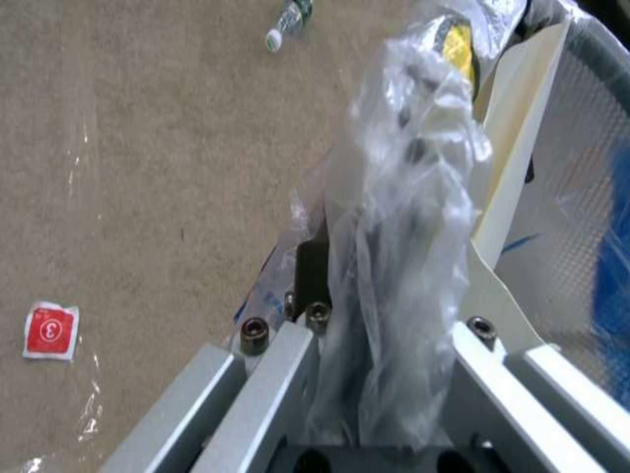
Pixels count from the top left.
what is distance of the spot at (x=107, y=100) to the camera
51.0 cm
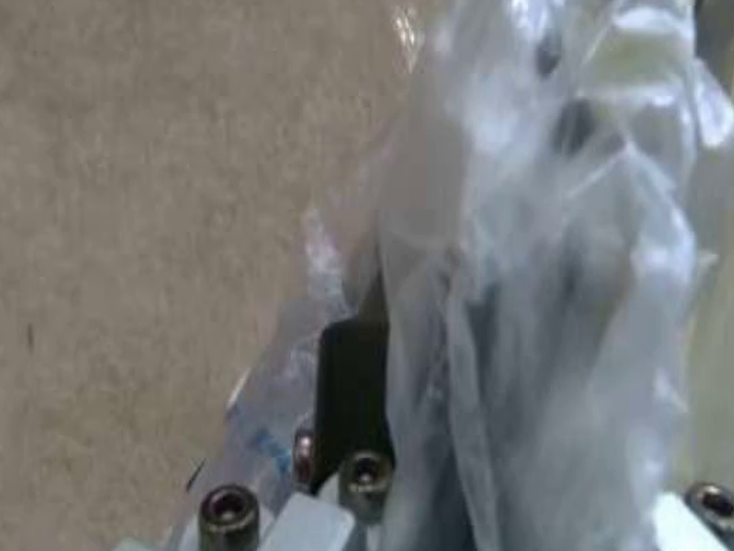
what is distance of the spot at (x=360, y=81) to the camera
70.0 cm
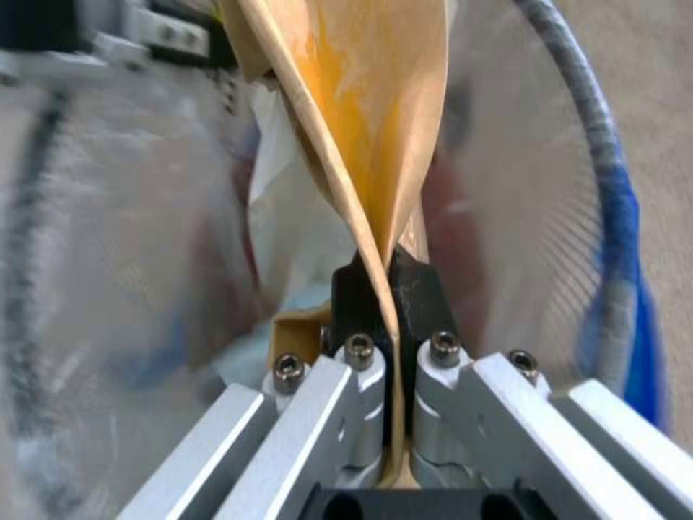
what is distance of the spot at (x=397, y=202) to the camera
11.6 cm
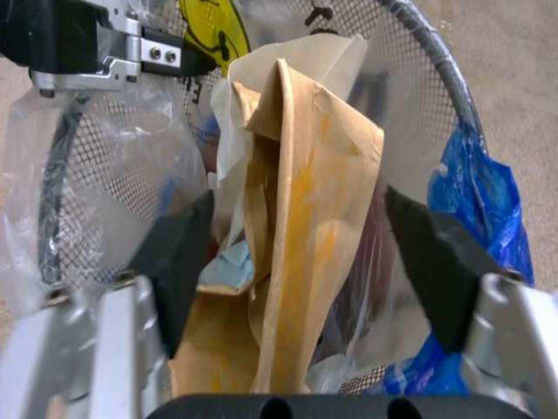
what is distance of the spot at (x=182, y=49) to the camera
19.9 cm
